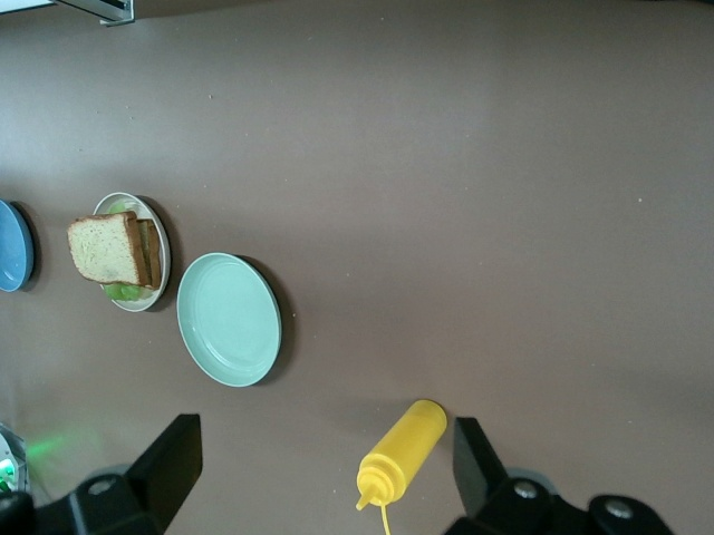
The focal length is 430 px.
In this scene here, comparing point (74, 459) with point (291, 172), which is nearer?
point (291, 172)

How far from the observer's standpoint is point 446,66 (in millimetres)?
448

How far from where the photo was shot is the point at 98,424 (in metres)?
0.877

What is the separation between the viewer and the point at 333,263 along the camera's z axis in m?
0.551

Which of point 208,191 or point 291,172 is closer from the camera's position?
point 291,172

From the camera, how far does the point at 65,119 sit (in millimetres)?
773

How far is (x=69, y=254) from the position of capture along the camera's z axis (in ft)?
2.729

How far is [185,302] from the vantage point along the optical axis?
2.200 ft

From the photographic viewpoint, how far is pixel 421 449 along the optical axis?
433mm

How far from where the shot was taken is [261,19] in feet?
1.792

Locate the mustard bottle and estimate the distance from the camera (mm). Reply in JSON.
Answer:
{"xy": [402, 450], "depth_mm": 414}

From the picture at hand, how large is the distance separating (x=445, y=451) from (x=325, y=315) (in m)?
0.223

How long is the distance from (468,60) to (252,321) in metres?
0.434

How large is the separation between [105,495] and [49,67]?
0.935 m

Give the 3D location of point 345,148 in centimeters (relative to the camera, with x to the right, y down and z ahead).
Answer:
(-1.7, -14.5, 51.8)

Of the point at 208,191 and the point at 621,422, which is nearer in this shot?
the point at 621,422

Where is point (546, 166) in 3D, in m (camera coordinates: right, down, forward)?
(0.182, -0.101, 0.418)

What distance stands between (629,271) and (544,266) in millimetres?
74
